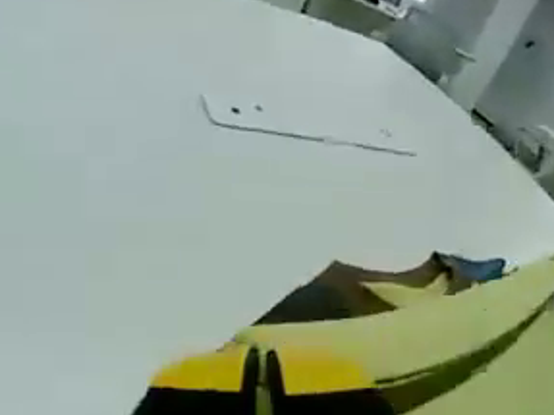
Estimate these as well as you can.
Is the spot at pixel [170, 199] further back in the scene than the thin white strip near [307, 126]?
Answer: No.
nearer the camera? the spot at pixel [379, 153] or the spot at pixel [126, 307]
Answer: The spot at pixel [126, 307].
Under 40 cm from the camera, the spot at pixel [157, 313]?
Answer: Yes.
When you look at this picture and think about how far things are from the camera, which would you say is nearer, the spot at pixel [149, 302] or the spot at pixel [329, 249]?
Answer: The spot at pixel [149, 302].
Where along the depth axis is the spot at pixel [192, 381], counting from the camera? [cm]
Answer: 9.4 cm.
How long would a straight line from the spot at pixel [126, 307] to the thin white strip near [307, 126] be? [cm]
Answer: 29.6 cm.
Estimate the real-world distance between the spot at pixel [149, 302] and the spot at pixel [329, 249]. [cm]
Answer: 14.1 cm.
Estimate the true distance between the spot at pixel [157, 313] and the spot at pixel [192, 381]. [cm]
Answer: 11.4 cm.
